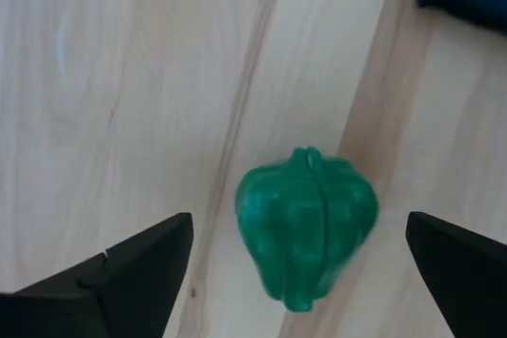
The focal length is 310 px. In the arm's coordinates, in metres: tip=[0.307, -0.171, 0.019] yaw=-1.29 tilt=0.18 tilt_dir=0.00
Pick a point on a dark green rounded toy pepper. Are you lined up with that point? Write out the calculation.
Dark green rounded toy pepper: pixel (307, 226)
Spot straight below the gripper: (303, 227)
Error right in the picture ≈ 0.001 m
Error up in the picture ≈ 0.001 m
Picture right, in the arm's axes = (cos(yaw), sin(yaw)) = (cos(-1.29), sin(-1.29)) = (0.277, -0.961)
Picture up, in the arm's axes = (-sin(yaw), cos(yaw)) = (0.961, 0.277)
Move = error right × picture right + error up × picture up = 0.001 × (0.277, -0.961) + 0.001 × (0.961, 0.277) = (0.001, -0.001) m
Goal = tip + move = (0.307, -0.171) + (0.001, -0.001) = (0.308, -0.172) m
Distance to move = √(0.001² + (-0.001)²) = 0.001 m
Lined up (within 0.02 m)? 0.001 < 0.02, so yes
